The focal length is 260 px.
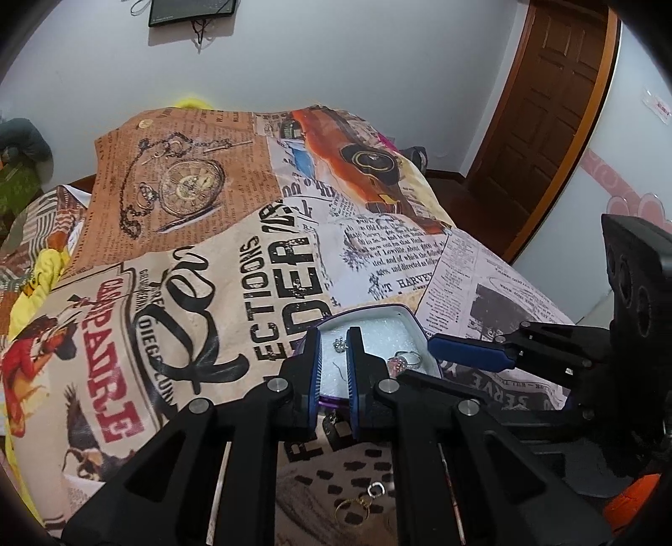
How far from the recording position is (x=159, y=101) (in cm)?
80.3

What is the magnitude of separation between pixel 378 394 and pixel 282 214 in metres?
0.283

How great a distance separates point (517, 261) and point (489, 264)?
3.460ft

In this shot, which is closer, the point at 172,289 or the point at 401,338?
the point at 401,338

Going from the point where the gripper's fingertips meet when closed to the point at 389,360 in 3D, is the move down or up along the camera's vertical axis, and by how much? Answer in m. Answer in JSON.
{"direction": "down", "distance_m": 0.026}

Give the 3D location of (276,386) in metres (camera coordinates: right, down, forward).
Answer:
(-0.020, 0.038, 0.078)

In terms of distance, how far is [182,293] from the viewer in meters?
0.210

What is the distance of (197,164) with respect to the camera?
40.7 cm

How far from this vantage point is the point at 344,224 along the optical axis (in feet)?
0.922

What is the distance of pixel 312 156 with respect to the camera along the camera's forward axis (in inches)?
20.74

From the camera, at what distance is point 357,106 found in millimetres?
1268

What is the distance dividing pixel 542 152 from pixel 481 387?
1.863 m

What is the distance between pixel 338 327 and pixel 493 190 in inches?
80.86

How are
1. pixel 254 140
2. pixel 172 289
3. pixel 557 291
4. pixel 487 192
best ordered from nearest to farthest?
pixel 172 289 < pixel 254 140 < pixel 557 291 < pixel 487 192

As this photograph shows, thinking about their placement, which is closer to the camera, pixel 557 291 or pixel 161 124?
pixel 161 124

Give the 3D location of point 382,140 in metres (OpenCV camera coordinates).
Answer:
(0.133, -0.378, 0.672)

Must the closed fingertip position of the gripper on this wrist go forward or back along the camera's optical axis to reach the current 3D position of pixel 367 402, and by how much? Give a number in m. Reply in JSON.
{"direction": "back", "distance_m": 0.056}

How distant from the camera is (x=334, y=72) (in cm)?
106.2

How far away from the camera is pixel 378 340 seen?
17.6 centimetres

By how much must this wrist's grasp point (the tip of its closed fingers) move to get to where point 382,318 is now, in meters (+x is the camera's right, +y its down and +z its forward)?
(0.034, 0.000, 0.056)

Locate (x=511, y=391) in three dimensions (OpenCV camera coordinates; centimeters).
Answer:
(15.6, 10.7, 17.3)

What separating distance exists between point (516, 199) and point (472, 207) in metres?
0.383

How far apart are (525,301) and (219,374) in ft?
1.070

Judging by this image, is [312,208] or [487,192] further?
[487,192]

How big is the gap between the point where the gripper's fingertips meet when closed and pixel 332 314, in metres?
0.084

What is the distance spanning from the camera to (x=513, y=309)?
0.784 ft

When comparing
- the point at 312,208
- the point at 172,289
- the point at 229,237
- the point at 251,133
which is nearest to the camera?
the point at 172,289
